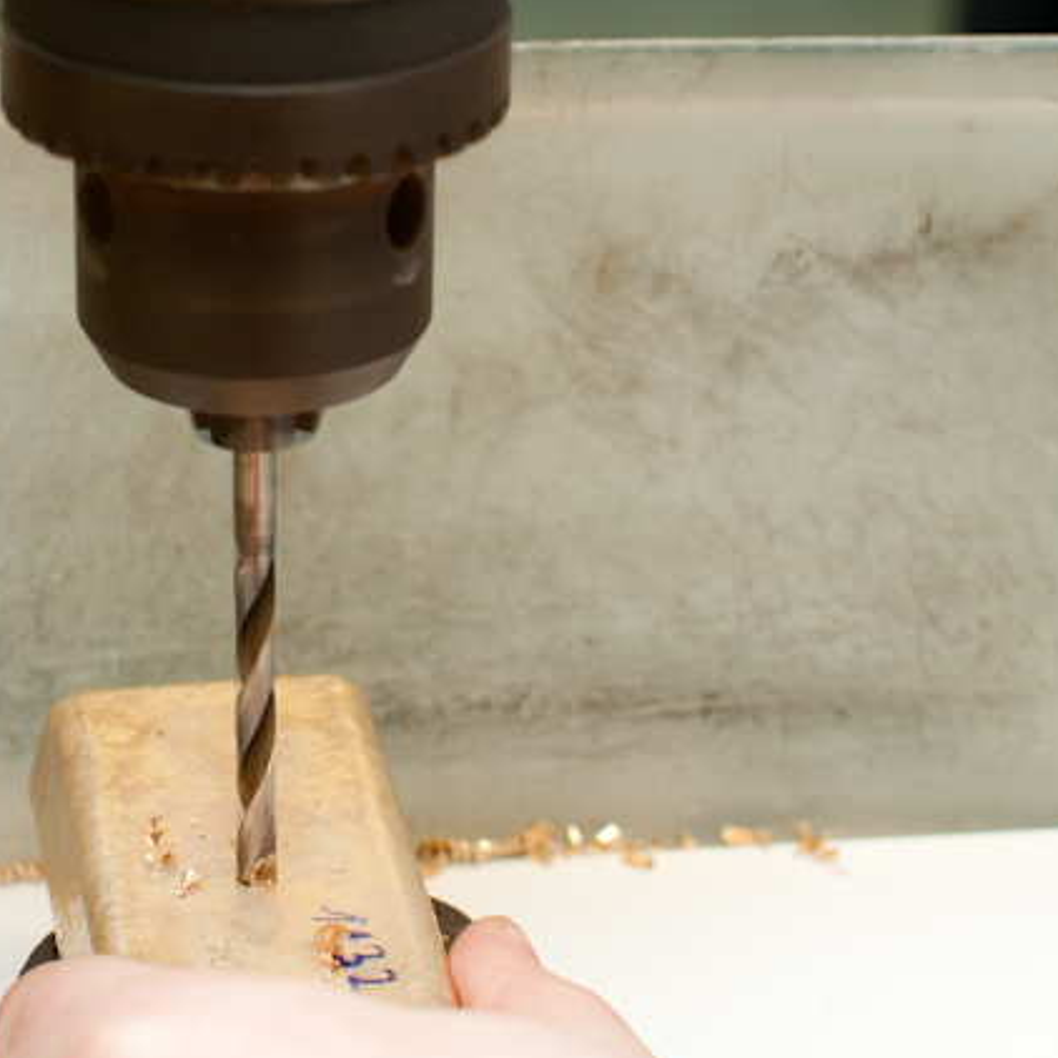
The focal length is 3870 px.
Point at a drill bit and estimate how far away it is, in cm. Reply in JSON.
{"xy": [259, 648], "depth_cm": 52.2}
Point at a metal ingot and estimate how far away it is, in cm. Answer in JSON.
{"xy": [184, 841], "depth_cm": 53.6}
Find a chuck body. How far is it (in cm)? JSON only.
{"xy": [256, 41], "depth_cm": 44.2}
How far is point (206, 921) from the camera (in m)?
0.522
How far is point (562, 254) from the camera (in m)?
0.594
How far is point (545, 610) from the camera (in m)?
0.615
